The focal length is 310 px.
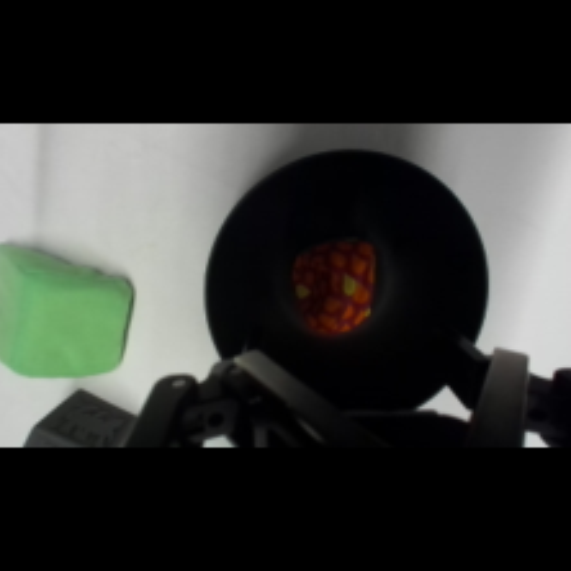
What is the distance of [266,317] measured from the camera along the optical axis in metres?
0.238

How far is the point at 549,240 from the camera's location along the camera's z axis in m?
0.255

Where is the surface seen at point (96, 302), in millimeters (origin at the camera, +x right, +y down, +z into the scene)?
(-134, 12, 220)

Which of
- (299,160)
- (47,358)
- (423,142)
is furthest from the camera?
(423,142)

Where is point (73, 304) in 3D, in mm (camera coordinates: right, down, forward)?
(-144, 13, 212)

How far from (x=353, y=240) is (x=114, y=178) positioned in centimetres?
18.5

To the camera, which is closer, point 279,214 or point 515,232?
point 279,214

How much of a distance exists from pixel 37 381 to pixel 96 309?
10.0 centimetres

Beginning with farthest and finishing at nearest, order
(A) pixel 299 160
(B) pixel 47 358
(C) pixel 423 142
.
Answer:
(C) pixel 423 142
(B) pixel 47 358
(A) pixel 299 160

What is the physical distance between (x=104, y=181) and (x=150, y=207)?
3.7 cm

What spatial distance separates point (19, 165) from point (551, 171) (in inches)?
15.90

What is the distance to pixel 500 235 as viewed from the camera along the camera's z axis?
25.2 cm

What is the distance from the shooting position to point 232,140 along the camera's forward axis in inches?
9.11

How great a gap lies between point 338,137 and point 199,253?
138 mm

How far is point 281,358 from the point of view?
0.233 metres

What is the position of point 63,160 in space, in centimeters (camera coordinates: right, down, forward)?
(-16.3, -9.1, 22.9)

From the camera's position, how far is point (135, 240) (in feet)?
0.789

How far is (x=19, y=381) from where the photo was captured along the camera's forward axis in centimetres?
25.6

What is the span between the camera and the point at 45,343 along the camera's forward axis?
211 mm

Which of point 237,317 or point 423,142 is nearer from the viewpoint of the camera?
point 237,317

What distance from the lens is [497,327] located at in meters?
0.266

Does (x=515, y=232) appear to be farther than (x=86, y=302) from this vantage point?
Yes

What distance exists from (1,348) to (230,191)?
0.191 m
